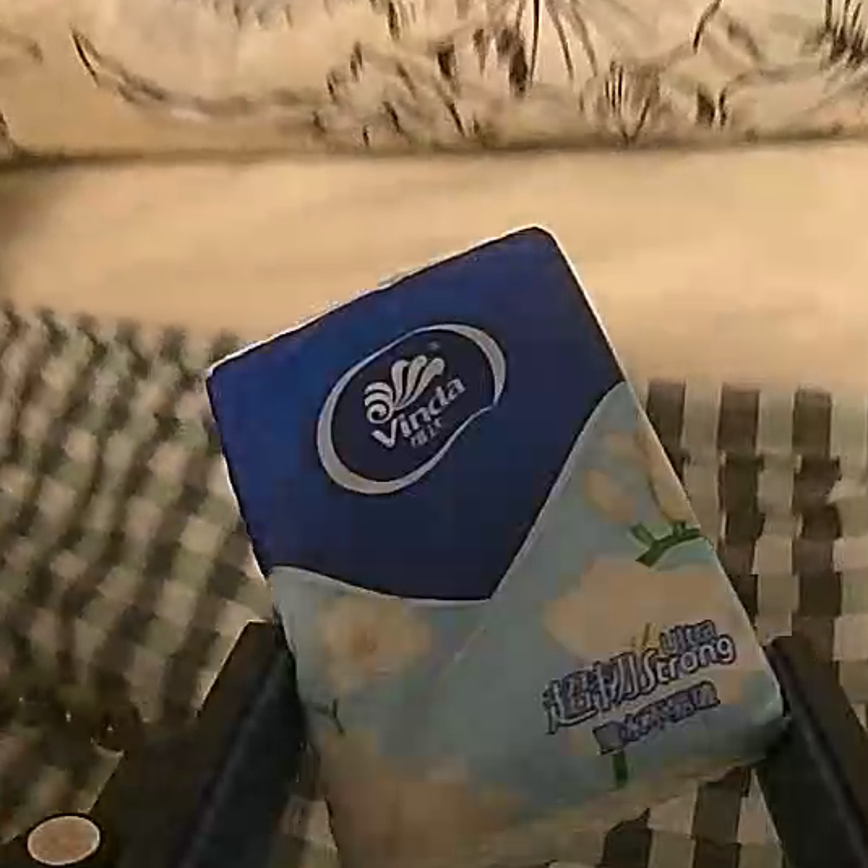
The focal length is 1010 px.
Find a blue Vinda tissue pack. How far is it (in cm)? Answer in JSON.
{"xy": [510, 609], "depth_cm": 10.8}
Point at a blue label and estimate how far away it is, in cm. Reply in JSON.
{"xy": [411, 396], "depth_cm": 12.3}
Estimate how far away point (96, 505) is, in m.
0.263
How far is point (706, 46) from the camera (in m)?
0.280
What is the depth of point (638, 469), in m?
0.115
